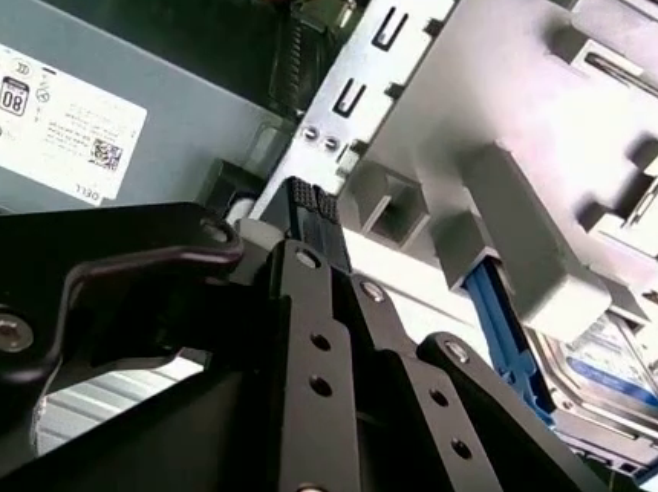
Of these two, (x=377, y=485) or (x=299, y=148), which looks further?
(x=299, y=148)

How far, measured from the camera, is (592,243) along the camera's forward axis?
0.41 metres

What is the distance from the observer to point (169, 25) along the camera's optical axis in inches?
8.42

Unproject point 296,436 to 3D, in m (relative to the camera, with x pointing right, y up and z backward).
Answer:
(-0.004, -0.023, -0.072)

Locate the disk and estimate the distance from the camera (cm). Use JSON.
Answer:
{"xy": [617, 381], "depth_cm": 32.2}

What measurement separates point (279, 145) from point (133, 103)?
50 mm

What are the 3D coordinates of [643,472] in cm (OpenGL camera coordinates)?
(15.0, -10.9, -30.3)

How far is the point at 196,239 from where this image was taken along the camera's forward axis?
10.8cm

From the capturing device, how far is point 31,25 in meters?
0.18

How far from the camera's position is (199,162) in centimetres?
20.4

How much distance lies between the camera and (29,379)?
6.6 cm

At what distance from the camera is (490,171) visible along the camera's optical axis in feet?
1.19

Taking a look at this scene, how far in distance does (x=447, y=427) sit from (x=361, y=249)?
1.064 ft

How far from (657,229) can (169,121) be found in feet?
1.05

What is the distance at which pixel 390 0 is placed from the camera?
16.5 centimetres

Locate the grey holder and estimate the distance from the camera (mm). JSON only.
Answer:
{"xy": [573, 64], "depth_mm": 323}

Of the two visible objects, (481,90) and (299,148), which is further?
(481,90)

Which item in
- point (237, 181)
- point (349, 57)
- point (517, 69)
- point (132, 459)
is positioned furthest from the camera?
point (517, 69)

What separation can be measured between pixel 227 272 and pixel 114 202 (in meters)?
0.12
